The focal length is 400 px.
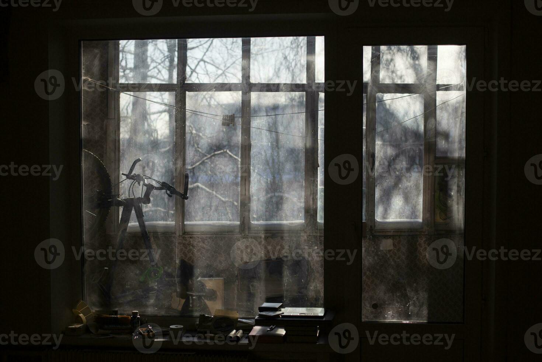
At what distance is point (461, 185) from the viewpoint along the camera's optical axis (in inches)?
85.4

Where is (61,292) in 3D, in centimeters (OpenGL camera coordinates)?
(-118, -63, -225)

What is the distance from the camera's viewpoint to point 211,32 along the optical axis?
2281 millimetres

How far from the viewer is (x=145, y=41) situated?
7.59 feet

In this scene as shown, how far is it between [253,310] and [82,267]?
1039 mm

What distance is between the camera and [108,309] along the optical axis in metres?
2.34

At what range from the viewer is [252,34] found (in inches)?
89.0

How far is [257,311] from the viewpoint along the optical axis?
2.28 meters

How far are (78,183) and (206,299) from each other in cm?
101

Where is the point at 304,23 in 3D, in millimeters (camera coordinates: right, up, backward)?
(187, 883, -2234)

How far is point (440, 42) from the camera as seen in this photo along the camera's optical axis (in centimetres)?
215

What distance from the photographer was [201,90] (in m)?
2.27

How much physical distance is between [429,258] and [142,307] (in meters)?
1.65

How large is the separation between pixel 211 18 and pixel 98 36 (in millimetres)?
682

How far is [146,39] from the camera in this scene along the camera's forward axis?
90.8 inches

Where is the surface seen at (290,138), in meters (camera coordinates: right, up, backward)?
(0.11, 0.24, -2.24)

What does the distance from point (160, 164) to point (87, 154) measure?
45 centimetres

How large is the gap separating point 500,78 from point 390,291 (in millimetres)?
1262
